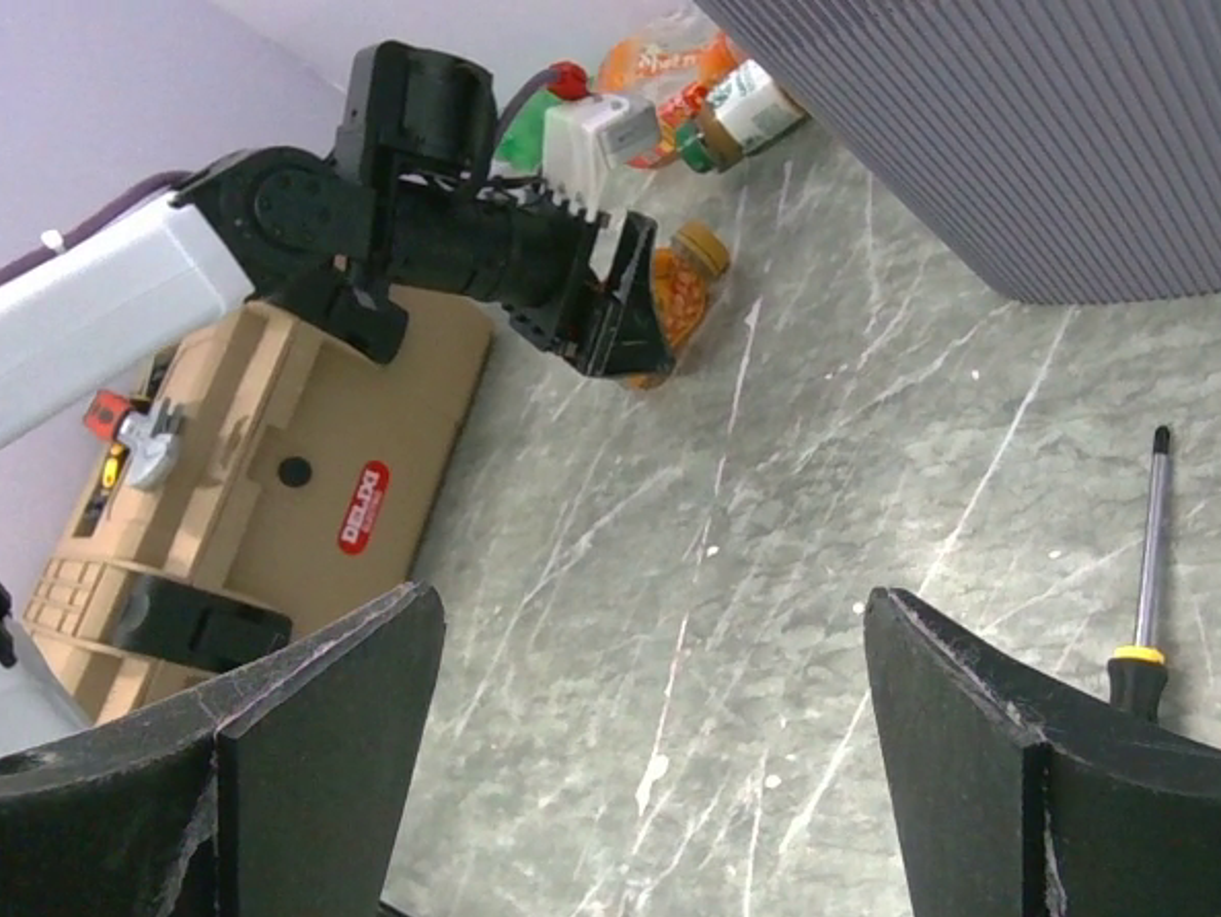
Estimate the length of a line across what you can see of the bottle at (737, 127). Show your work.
Real size ≈ 5.2 cm
Endpoints: (709, 93), (758, 151)
Apparent size = √((758 − 709)² + (151 − 93)²) = 76 px
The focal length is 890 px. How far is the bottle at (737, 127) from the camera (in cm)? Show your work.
Distance = focal length × real size ÷ apparent size = 890 × 5.2 ÷ 76 = 60.9 cm
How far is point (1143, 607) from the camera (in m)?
0.346
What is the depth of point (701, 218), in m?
0.669
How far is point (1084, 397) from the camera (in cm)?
40.4
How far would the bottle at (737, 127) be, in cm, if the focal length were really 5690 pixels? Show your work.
Distance = focal length × real size ÷ apparent size = 5690 × 5.2 ÷ 76 = 389.3 cm
